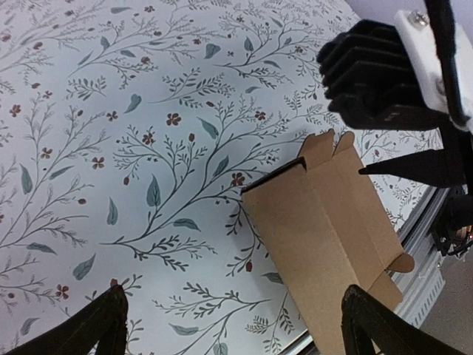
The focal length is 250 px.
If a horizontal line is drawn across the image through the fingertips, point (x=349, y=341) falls below it.
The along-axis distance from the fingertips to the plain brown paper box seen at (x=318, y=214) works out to 0.077 metres.
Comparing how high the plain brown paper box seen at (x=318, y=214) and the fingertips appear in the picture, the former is higher.
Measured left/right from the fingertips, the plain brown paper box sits 0.057 metres right.
